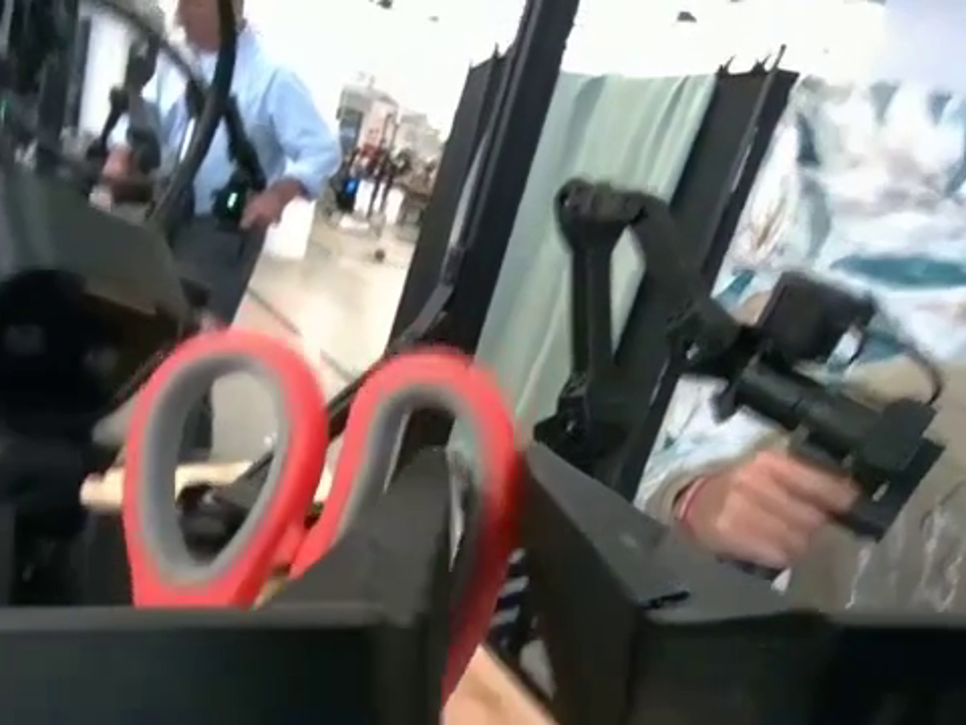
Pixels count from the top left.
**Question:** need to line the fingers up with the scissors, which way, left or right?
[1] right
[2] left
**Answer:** 2

